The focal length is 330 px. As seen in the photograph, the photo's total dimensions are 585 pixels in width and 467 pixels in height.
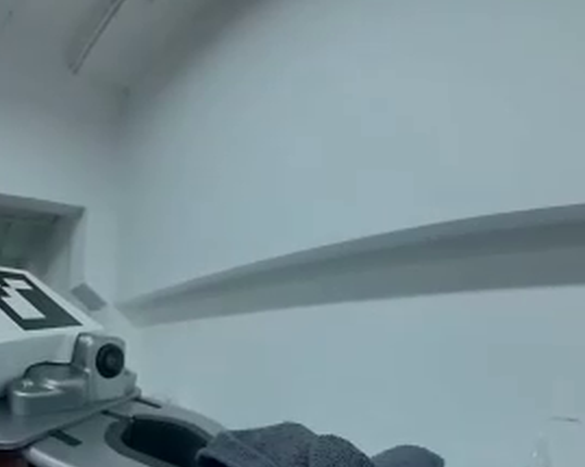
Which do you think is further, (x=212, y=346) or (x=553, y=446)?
(x=212, y=346)

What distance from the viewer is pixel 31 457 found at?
8.5cm

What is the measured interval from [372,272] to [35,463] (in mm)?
1014

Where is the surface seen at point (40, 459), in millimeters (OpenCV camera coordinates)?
(-96, 72, 85)

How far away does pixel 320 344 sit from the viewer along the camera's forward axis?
1.090m

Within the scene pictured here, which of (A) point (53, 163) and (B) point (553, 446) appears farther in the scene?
(A) point (53, 163)

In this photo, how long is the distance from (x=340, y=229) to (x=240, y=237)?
451 millimetres

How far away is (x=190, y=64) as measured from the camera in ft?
6.417

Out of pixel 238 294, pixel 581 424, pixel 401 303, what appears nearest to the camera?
pixel 581 424

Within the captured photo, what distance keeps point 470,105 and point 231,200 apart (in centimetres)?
91.2

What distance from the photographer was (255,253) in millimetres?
1195

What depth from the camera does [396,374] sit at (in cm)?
87.7

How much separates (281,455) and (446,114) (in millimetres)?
948

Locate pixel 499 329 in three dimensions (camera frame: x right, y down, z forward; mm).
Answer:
(543, 221, 736)

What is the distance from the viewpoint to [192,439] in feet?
0.467

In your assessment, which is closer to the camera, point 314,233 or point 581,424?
point 581,424

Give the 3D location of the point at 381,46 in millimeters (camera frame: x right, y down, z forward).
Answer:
(271, -627, 1067)

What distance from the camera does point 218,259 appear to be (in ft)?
4.397

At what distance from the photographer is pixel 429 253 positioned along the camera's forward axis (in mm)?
930

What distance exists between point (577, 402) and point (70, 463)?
94.6cm

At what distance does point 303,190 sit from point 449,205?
48.5 cm

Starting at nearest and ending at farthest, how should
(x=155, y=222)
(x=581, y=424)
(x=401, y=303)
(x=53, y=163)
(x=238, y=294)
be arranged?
(x=581, y=424)
(x=401, y=303)
(x=238, y=294)
(x=155, y=222)
(x=53, y=163)

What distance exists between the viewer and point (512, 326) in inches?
28.16
